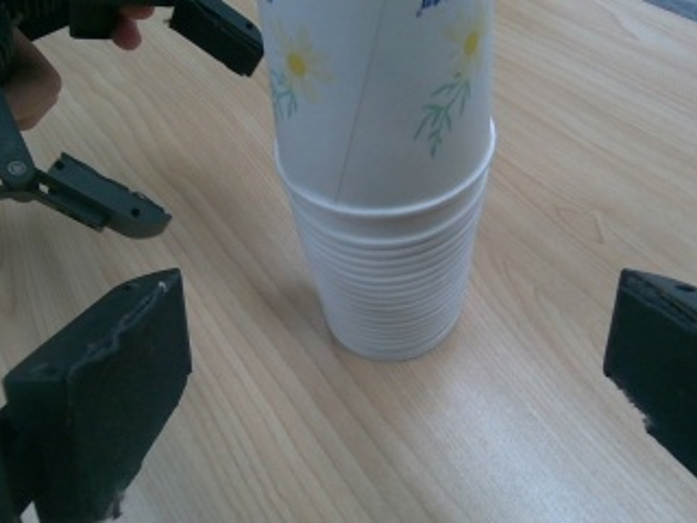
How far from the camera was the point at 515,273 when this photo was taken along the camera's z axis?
0.251m

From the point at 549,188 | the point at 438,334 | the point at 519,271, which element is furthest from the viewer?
the point at 549,188

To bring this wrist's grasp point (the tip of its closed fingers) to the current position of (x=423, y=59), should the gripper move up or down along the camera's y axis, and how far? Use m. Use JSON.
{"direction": "up", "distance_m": 0.053}

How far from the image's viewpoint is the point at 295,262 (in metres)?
0.271

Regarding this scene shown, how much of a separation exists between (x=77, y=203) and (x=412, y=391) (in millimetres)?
159

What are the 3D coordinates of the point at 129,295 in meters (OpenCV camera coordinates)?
(-0.038, 0.006, 0.082)

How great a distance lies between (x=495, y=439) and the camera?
0.680 feet

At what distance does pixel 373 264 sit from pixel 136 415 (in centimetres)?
10.2

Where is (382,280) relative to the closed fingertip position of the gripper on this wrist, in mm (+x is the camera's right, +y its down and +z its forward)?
(2, 0, 59)

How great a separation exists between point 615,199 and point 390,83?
0.214 metres

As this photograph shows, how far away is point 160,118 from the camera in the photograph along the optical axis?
1.180 feet

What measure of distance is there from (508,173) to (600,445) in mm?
161

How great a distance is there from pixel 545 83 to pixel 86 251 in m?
0.327

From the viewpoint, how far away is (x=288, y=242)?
0.279m

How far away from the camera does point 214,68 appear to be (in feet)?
1.271

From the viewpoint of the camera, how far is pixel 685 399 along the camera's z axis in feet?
0.242

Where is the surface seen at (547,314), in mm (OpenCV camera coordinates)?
(100, 27, 236)

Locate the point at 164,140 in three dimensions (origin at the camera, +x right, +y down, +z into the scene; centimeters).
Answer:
(-13.3, -8.8, 34.4)

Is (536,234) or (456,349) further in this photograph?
(536,234)

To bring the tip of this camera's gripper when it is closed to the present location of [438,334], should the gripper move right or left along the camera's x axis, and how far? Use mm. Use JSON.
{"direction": "right", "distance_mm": 33}

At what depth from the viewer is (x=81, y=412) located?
2.40 inches

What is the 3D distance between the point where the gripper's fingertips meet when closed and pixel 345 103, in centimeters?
4.7

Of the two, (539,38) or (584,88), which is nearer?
(584,88)

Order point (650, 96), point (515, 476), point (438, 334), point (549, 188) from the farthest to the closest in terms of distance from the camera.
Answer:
point (650, 96)
point (549, 188)
point (438, 334)
point (515, 476)

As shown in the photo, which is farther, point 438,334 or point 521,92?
point 521,92

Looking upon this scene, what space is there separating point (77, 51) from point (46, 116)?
9.1cm

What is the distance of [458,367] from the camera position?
0.743 feet
